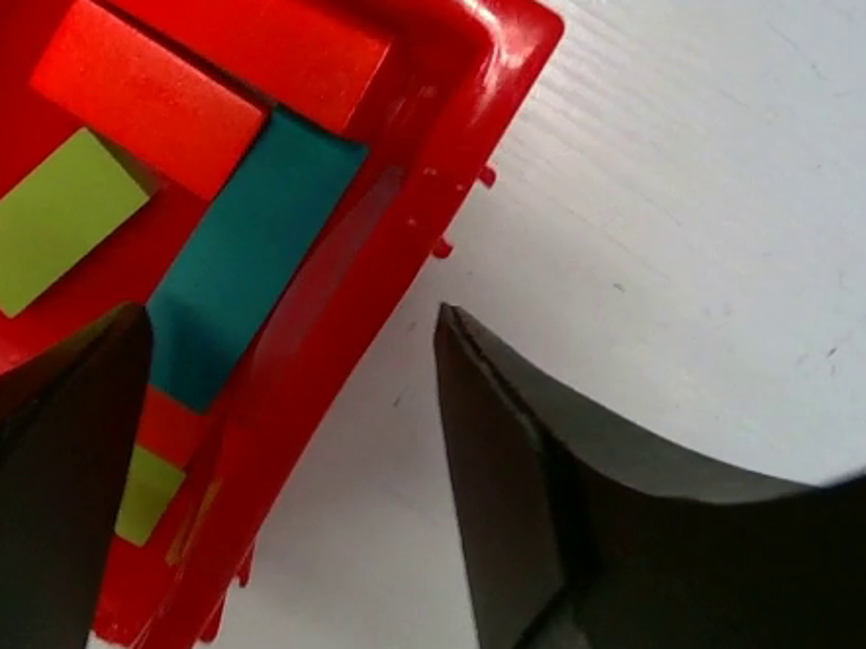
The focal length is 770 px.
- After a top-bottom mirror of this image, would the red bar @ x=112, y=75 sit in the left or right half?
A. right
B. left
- B.
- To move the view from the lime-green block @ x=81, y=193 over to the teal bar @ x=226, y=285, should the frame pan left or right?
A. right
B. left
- A.
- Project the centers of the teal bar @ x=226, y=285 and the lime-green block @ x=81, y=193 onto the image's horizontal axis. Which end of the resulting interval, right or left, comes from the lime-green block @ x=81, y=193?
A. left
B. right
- A.
